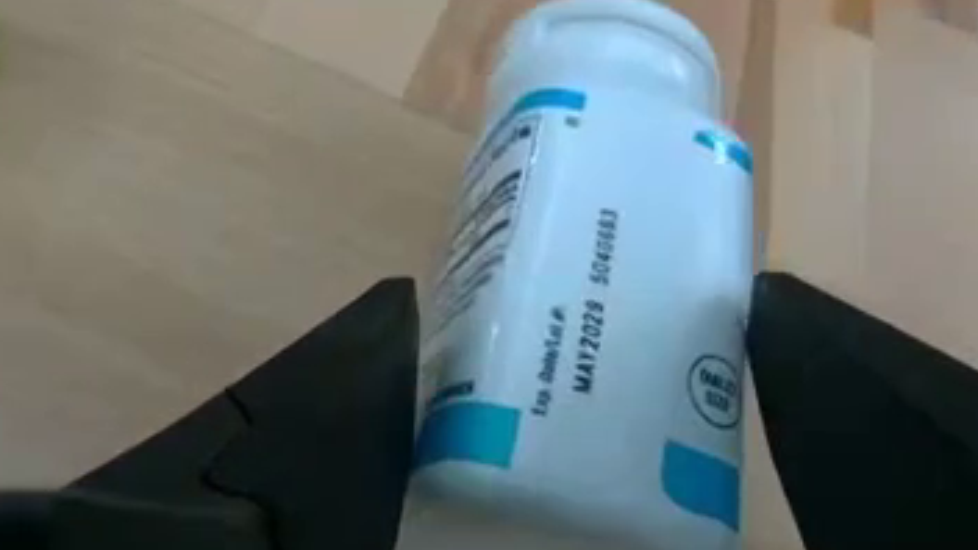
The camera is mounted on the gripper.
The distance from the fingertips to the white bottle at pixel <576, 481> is 2.3 cm.
